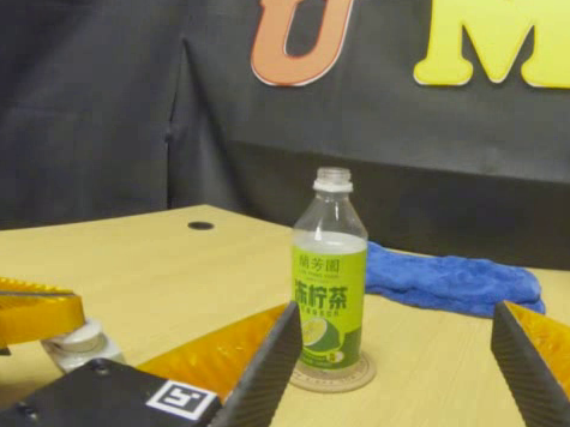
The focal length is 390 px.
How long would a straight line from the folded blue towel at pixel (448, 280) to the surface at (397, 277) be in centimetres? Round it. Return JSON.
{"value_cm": 7}
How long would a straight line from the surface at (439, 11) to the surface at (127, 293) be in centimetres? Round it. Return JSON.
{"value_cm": 75}
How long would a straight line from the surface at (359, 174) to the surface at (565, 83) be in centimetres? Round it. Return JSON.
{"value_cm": 43}
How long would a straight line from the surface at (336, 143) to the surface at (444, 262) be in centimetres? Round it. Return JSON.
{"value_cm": 36}
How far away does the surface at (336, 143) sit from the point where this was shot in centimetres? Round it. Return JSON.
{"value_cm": 77}
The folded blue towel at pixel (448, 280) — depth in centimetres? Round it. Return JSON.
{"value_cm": 51}
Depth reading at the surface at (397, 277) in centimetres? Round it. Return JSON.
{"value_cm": 53}
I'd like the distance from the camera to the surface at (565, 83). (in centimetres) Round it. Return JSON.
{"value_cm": 45}
